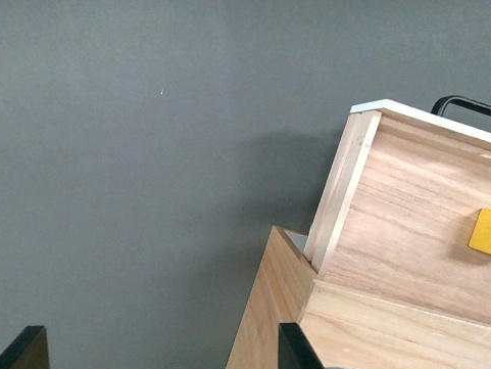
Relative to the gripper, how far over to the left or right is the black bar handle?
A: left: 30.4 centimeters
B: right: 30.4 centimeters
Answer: B
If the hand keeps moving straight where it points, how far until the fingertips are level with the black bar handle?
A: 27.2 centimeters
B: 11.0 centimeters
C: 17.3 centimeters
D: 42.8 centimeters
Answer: A
